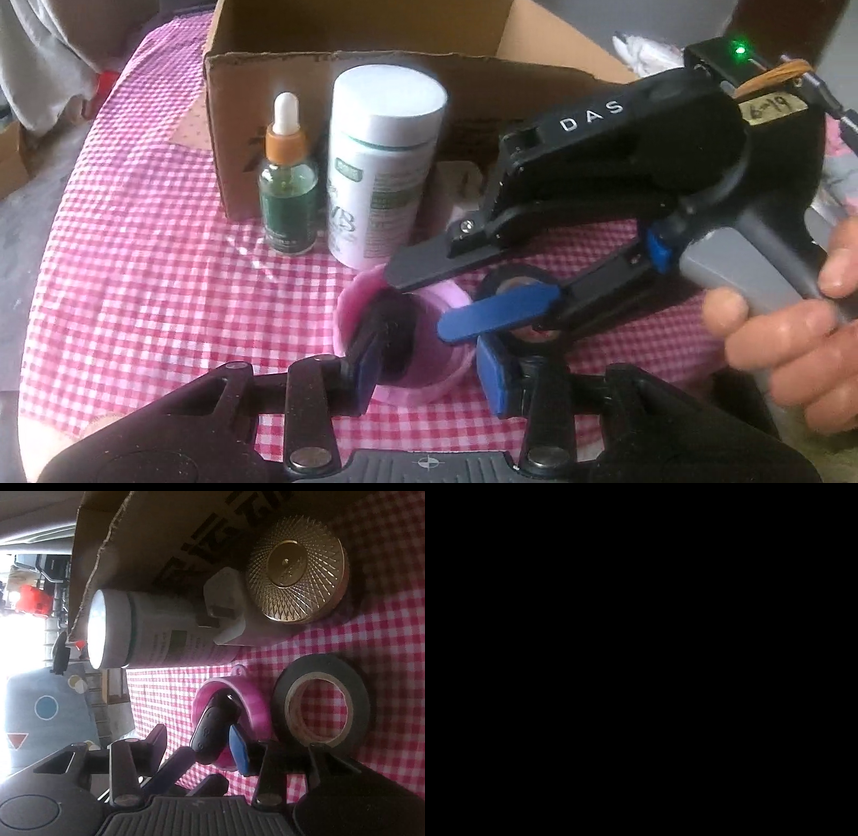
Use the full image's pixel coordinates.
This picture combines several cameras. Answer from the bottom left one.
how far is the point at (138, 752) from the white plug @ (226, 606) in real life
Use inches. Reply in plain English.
The white plug @ (226, 606) and the point at (138, 752) are 3.4 in apart.
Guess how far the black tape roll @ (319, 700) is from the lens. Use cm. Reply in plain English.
The range from the camera to the black tape roll @ (319, 700) is 13.4 cm.
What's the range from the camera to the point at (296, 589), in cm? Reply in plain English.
The point at (296, 589) lies at roughly 10.0 cm from the camera.
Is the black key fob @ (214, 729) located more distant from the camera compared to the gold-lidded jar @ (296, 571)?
Yes
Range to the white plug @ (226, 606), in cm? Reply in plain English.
The range from the camera to the white plug @ (226, 606) is 12.9 cm.
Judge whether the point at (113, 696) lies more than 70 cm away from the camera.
Yes
